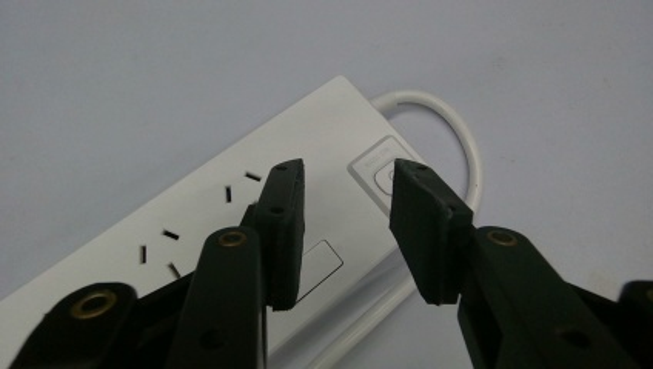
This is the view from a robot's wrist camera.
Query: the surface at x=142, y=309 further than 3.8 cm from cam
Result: yes
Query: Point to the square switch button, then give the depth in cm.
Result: x=382, y=176, 15.5 cm
